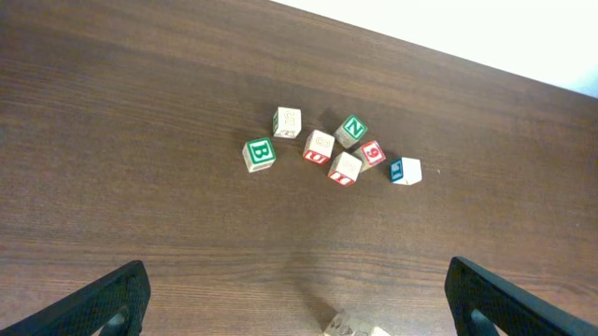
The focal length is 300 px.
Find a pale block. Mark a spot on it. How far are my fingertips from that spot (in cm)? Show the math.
Where the fingertips would meet: pixel (296, 276), depth ~ 9.5 cm
Pale block: pixel (287, 116), depth ~ 39.0 cm
Ahead = object depth - fingertip depth = 39.0 - 9.5 = 29.5 cm
Right of the fingertips ~ -1.5 cm
Down from the fingertips ~ -10.2 cm
Straight-line distance = sqrt(ahead**2 + right**2 + down**2) = sqrt(29.5**2 + (-1.5)**2 + (-10.2)**2) = 31.2 cm
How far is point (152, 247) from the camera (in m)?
0.32
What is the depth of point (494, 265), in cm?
46.0
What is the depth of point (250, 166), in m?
0.37
